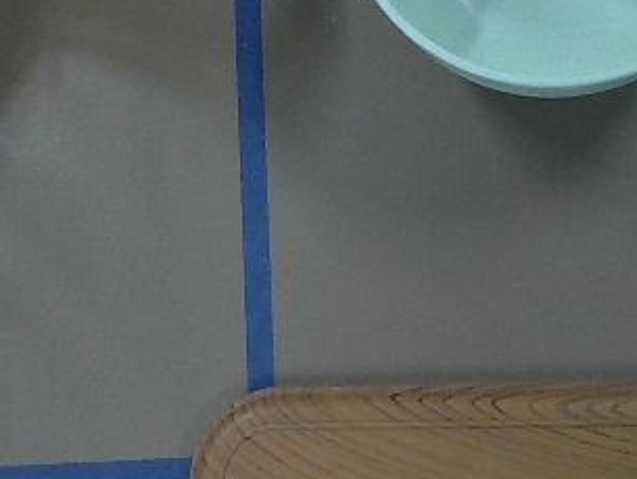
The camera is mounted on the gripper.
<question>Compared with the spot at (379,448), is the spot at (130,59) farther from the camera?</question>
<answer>yes</answer>
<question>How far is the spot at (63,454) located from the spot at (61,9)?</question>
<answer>Roughly 7 inches in a straight line.</answer>
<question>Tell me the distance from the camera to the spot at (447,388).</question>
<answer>Its depth is about 13 inches.</answer>
